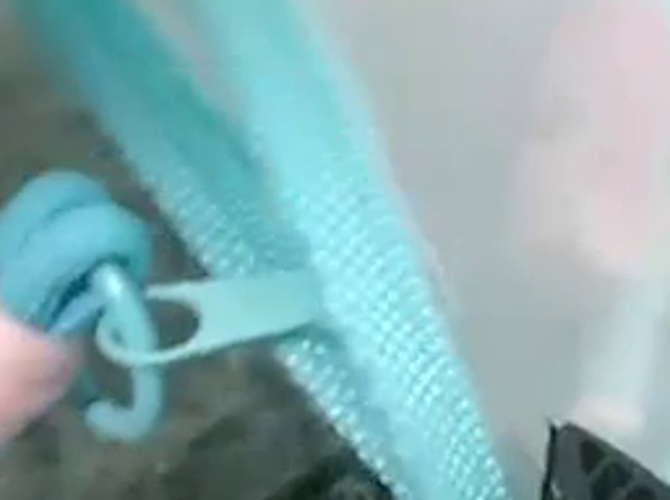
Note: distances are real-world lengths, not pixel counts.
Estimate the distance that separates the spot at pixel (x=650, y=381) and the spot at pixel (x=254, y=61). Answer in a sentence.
It's about 12.2 centimeters.
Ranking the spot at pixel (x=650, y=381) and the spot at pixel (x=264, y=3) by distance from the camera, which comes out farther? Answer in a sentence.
The spot at pixel (x=650, y=381) is further.
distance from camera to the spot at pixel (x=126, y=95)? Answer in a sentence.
It's roughly 13.3 centimeters from the lens.
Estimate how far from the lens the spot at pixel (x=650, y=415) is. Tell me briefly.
20.6 centimeters, roughly.
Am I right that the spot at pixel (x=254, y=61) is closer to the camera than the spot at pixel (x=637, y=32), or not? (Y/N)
Y.
